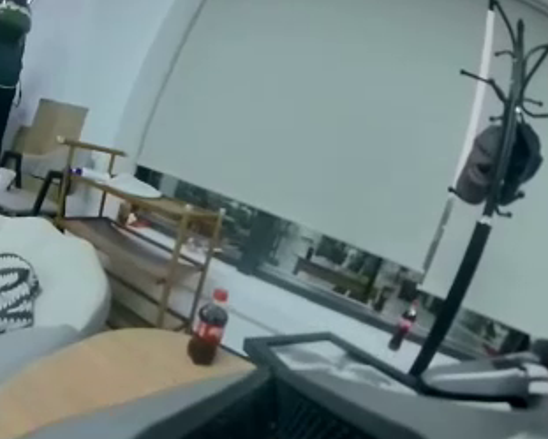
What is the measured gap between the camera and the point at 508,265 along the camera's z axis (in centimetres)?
106.9

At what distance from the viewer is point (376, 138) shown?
123.6 cm

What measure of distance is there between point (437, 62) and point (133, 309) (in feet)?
6.54

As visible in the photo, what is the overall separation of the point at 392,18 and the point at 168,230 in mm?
1793

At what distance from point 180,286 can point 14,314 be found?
767mm

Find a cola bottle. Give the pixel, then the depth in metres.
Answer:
(207, 328), 0.467 metres

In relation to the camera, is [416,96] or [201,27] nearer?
[416,96]

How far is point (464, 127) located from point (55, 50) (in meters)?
2.81

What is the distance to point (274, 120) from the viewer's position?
4.433ft

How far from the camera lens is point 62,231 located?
2.996ft

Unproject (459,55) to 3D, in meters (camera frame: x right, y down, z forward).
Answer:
(0.973, -0.871, 1.141)

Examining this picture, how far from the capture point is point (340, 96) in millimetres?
1278

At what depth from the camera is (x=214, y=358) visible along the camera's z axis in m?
0.50

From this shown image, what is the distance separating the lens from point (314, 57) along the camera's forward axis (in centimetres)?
131.4

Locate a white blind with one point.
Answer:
[339, 110]

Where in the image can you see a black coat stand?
(485, 207)

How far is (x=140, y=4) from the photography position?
4.468 feet

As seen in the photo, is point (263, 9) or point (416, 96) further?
point (263, 9)

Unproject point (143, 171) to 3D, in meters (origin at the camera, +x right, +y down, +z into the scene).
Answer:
(-0.858, -0.325, 1.644)

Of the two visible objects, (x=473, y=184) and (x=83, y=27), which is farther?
(x=83, y=27)

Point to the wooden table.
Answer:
(83,388)
